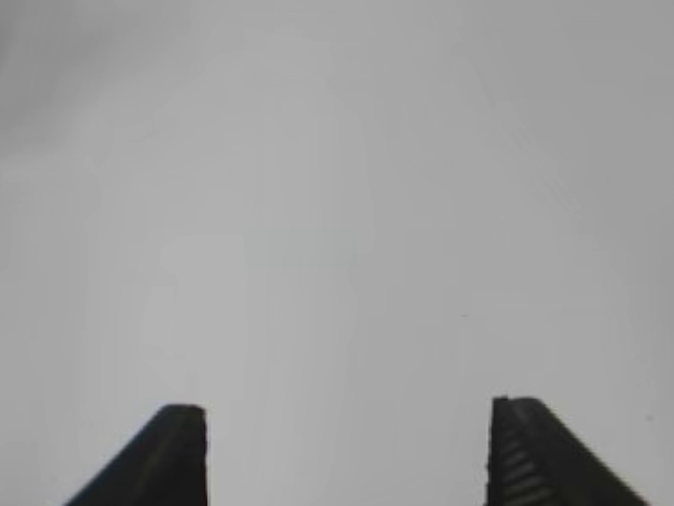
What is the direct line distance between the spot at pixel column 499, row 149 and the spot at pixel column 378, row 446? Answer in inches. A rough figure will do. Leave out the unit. 8
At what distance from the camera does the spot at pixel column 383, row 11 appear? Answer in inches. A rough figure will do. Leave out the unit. 23
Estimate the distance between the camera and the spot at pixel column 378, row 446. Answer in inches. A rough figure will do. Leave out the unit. 15
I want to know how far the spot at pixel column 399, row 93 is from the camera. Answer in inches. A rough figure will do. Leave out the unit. 21
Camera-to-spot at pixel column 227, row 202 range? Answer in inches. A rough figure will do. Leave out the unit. 19
